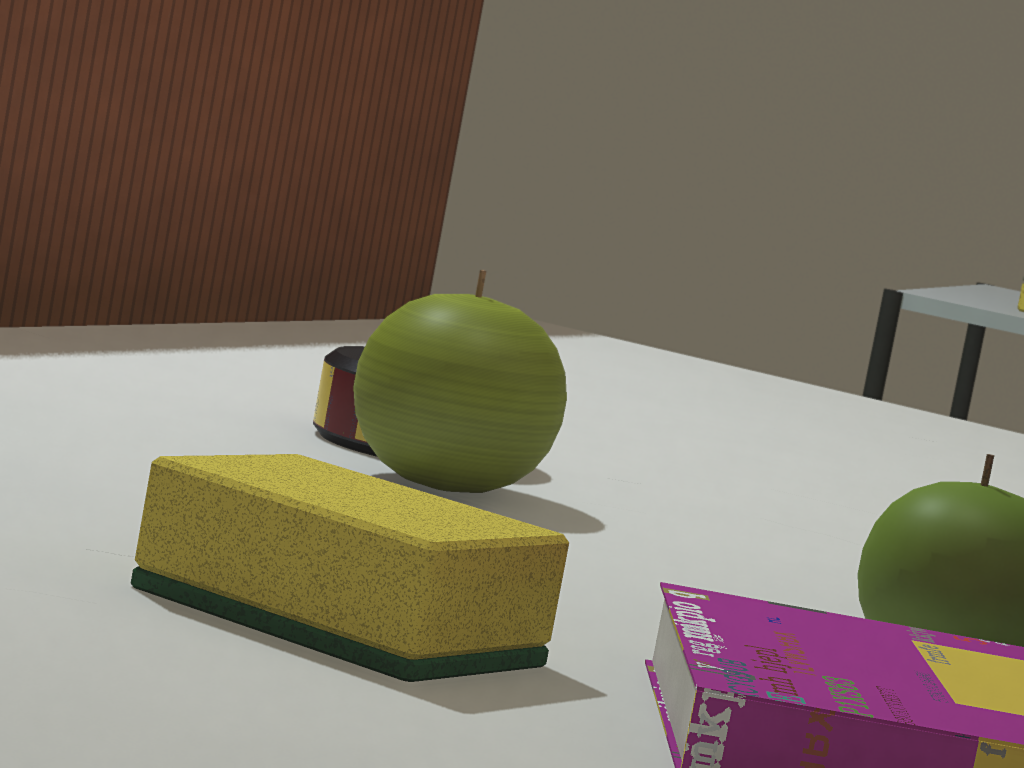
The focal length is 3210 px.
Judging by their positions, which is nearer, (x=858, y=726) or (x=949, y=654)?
(x=858, y=726)

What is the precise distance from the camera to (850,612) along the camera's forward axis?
1.112 m

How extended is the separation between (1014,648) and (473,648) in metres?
0.172

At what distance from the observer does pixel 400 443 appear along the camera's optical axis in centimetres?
118.5

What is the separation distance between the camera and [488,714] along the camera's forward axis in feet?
2.794

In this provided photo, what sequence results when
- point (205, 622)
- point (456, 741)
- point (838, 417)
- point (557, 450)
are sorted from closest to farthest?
point (456, 741), point (205, 622), point (557, 450), point (838, 417)

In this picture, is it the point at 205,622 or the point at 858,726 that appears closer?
the point at 858,726

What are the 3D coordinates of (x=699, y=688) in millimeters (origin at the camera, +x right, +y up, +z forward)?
(48, -77, 814)

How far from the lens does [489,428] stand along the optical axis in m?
1.176

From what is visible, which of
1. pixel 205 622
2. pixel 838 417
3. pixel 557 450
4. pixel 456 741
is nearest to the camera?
pixel 456 741

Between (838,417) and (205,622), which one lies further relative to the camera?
(838,417)

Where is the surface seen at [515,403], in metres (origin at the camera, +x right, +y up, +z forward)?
(0.001, -0.007, 1.178)

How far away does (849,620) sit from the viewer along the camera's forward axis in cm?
95.0

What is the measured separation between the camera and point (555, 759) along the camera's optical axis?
0.815m

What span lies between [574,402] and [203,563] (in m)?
0.656

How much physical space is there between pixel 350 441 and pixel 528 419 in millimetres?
109

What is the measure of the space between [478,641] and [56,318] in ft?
2.452

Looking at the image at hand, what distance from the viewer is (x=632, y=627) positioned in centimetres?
101.0

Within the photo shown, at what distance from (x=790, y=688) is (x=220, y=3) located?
35.95 inches

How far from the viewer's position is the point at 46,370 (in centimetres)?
133.2

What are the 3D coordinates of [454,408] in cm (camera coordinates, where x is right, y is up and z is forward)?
(-2.1, -0.9, 117.3)

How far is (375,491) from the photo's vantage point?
0.935 m

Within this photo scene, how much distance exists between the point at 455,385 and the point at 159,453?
0.365 feet
